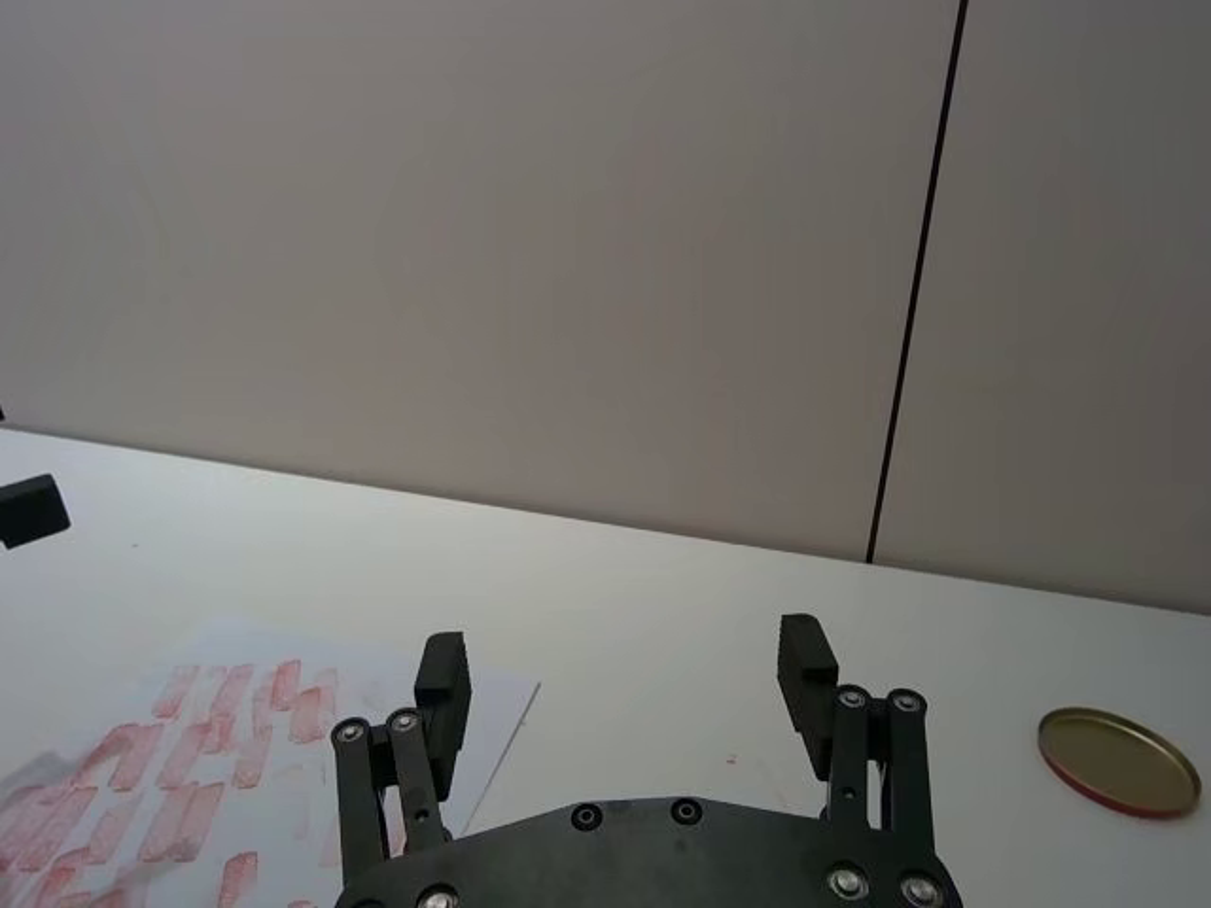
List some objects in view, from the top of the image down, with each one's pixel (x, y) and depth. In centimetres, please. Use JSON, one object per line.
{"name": "gold jar lid", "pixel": [1119, 763], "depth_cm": 35.3}
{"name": "white paper sheet", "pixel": [210, 782], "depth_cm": 34.3}

